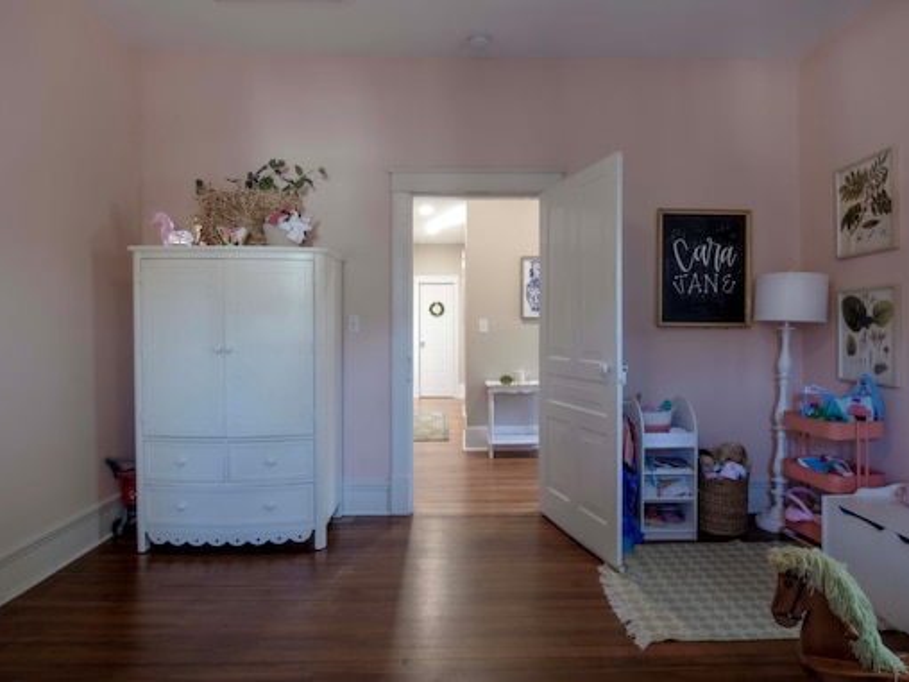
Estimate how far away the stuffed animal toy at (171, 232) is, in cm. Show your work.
Edges: (153, 215), (195, 243)
Actual size ≈ 26.5 cm
Apparent size = √((195 − 153)² + (243 − 215)²) = 50 px
Focal length ≈ 530 px
Distance from the camera = focal length × actual size / apparent size = 530 × 26.5 / 50 = 280.9 cm
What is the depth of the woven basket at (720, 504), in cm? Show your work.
Edges: (723, 477), (723, 538)
Actual size ≈ 33.9 cm
Apparent size = 538 − 477 = 61 px
Distance from the camera = focal length × actual size / apparent size = 530 × 33.9 / 61 = 294.5 cm
